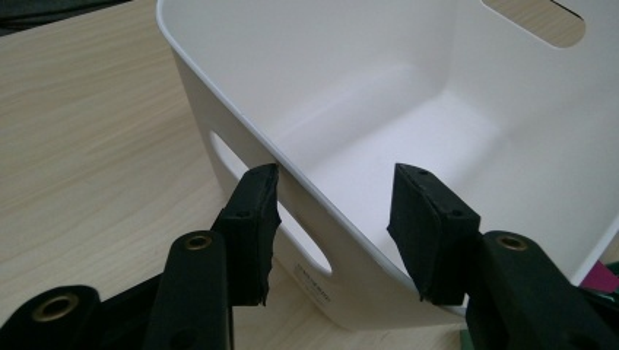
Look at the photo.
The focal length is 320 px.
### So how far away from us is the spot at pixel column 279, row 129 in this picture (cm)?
27.3 cm.

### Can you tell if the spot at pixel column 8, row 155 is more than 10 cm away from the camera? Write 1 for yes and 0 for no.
1

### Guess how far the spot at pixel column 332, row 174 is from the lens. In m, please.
0.260 m.

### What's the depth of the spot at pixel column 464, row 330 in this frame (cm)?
21.2 cm.

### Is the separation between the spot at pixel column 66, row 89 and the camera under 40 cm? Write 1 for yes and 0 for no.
1

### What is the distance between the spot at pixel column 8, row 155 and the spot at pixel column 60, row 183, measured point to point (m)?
0.052 m.

